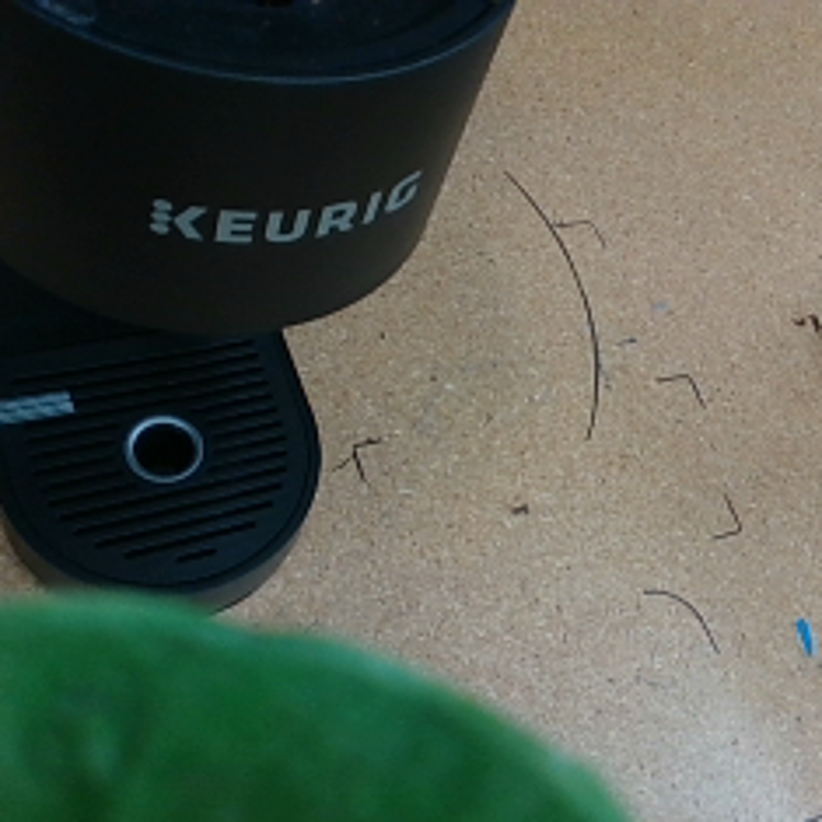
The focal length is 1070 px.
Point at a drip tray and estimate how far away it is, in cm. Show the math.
Position in the image: (155, 459)
Opposite edges: (1, 502), (315, 449)
Apparent span = √((315 - 1)² + (502 - 449)²) = 318 px
Physical span ≈ 11.4 cm
Distance from the camera = focal length × physical span / apparent span = 1070 × 11.4 / 318 = 38.4 cm
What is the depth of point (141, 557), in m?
0.382
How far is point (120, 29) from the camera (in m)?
0.175
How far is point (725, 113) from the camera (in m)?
0.643
